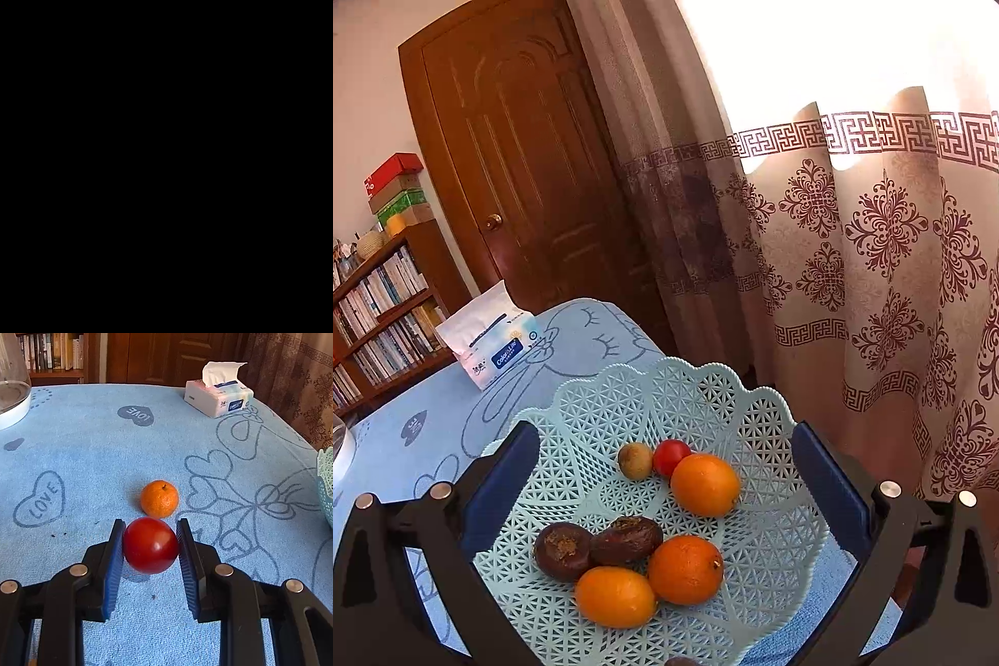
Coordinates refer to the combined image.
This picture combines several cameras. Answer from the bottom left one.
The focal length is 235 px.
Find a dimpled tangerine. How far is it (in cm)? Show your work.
Pixel: (159, 498)
Endpoints: (139, 499), (178, 499)
Size in pixels = 178 - 139 = 39 px
True size: about 4.0 cm
Depth = focal length * true size / size in pixels = 235 * 4.0 / 39 = 24.1 cm
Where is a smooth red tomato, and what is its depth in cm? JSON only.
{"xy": [152, 545], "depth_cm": 10.0}
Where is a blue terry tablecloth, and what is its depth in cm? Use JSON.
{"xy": [85, 462], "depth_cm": 29.5}
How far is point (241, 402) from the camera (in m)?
0.46
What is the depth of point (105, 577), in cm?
7.4
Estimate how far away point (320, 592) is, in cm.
17.1
